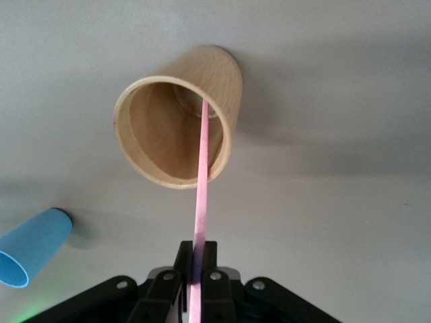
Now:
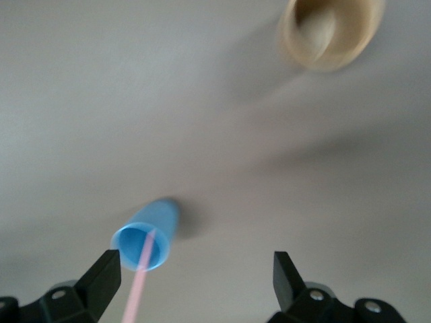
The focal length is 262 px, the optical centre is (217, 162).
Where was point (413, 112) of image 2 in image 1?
[317, 197]
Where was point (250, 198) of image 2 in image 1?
[143, 231]
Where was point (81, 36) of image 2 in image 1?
out of view
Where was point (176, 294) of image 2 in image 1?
[77, 287]
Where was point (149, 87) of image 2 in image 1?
[33, 98]
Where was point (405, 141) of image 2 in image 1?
[304, 222]
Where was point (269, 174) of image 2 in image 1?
[161, 215]
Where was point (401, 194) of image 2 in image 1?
[293, 268]
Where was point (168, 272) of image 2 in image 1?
[69, 269]
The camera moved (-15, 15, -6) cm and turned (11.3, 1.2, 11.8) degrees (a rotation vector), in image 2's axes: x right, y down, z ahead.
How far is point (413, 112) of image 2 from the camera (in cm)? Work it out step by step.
In image 1: (317, 197)
Lens distortion: small
With the camera's turn undone = (317, 197) rotated by (-11.3, -1.2, -11.8) degrees = (325, 229)
Parallax in y = 229 - 112 = 117 px
Pixels from centre = 229 - 162 = 67 px
Depth = (focal length × move down - pixels from centre × move ahead) / parallax = (262 × 15 - 67 × (-6)) / 117 = (3930 - (-402)) / 117 = 4332 / 117 = 37.0 cm
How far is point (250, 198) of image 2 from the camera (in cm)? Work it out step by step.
In image 1: (143, 231)
Lens distortion: small
With the camera's turn undone = (143, 231) rotated by (-11.3, -1.2, -11.8) degrees = (153, 306)
Parallax in y = 306 - 198 = 108 px
Pixels from centre = 306 - 162 = 144 px
Depth = (focal length × move down - pixels from centre × move ahead) / parallax = (262 × 15 - 144 × (-6)) / 108 = (3930 - (-864)) / 108 = 4794 / 108 = 44.4 cm
